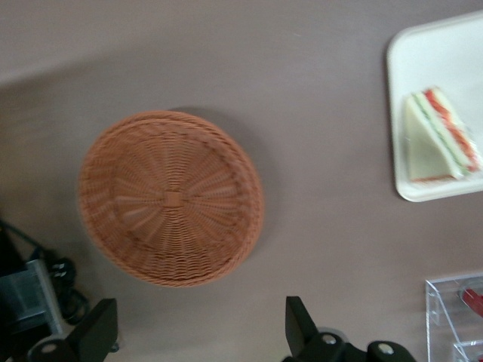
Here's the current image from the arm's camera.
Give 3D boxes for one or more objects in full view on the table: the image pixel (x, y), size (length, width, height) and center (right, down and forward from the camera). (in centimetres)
1. brown wicker basket: [170, 197]; [28.3, 27.9, 6.1]; [-10.9, 3.3, 48.1] cm

